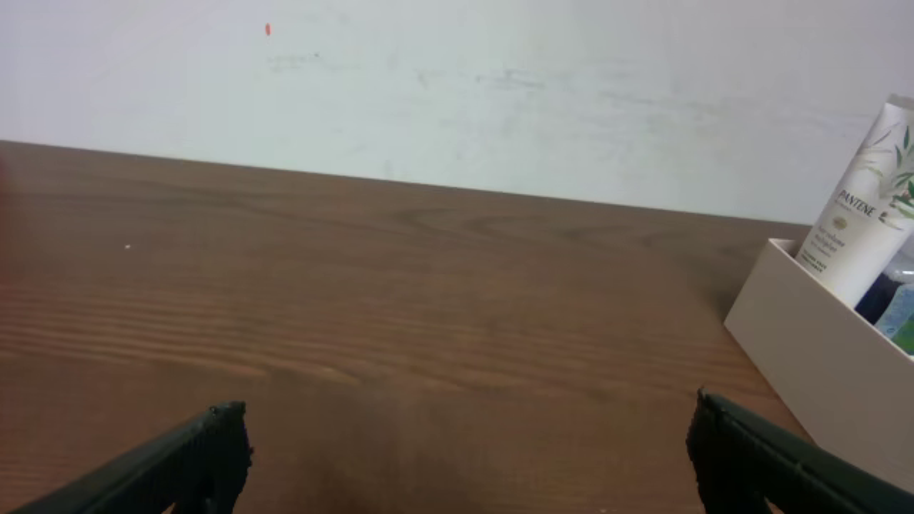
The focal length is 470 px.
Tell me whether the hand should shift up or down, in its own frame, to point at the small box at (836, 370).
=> down
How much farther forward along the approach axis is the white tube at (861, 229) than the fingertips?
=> 21.8 cm
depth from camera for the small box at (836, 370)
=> 30.3 cm
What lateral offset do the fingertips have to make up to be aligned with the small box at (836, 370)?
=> right by 24.9 cm
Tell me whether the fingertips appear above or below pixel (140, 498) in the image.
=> above
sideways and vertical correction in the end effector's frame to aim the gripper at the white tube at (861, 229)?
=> right by 27.2 cm; down by 4.7 cm
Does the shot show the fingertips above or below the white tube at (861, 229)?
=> below
